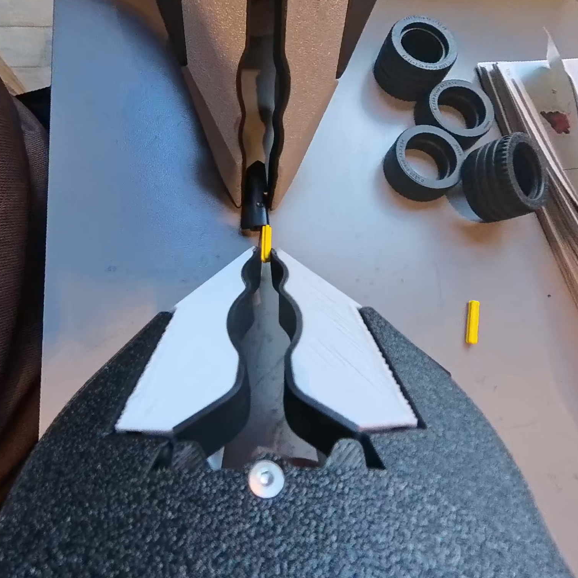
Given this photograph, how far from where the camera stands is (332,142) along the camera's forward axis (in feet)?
0.607

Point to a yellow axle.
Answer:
[266,243]

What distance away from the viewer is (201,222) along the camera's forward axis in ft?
0.523

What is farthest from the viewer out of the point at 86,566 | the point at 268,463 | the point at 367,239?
the point at 367,239

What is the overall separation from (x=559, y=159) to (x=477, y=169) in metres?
0.061

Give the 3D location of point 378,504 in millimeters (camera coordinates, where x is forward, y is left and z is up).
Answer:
(51, -14, -34)

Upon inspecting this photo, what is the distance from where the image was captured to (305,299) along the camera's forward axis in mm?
102

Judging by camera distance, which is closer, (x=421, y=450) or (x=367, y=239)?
(x=421, y=450)

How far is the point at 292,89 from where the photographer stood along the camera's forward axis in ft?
0.426

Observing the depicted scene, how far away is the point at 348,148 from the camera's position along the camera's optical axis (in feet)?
0.610

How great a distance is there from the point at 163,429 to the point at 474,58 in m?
0.292

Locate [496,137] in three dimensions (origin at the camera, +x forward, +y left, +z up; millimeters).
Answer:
(209, -134, 100)

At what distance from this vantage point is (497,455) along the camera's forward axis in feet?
0.206

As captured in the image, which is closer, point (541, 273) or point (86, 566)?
point (86, 566)

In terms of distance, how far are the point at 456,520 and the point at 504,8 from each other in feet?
1.110

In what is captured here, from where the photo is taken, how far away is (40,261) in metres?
0.152

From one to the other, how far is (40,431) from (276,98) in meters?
0.198

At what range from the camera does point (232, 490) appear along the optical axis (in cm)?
5.0
